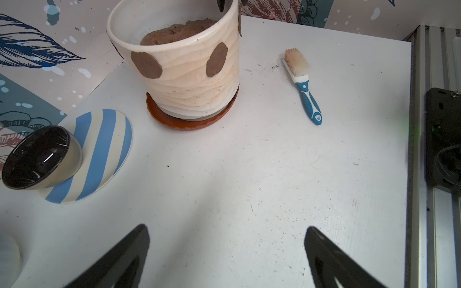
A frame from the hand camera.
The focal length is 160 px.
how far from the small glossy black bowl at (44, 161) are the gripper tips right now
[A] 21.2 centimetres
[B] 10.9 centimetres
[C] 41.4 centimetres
[C]
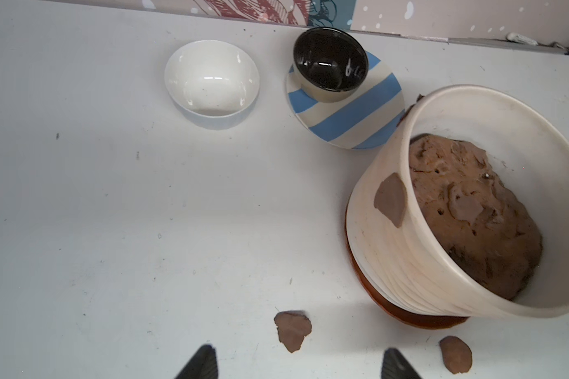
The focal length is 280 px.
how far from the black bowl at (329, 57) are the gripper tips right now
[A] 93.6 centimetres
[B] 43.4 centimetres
[B]
